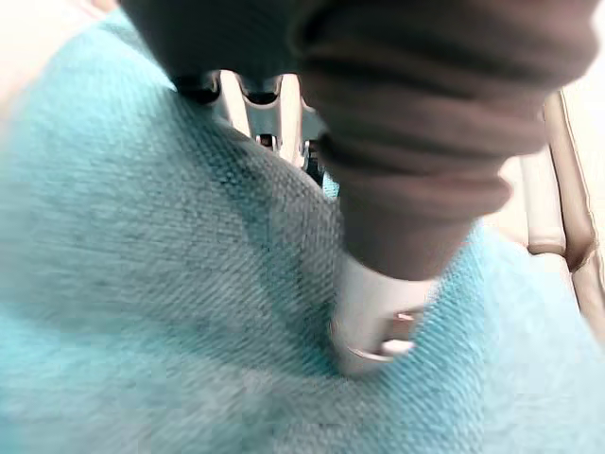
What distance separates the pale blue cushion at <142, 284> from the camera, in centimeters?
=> 9.3 centimeters.
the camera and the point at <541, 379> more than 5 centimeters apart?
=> yes
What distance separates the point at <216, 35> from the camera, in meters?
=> Around 0.066 meters.
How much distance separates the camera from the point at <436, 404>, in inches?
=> Depth: 3.3 inches.
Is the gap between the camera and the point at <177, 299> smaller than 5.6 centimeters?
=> no
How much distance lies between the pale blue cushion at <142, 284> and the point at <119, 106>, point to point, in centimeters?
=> Roughly 6.7 centimeters.
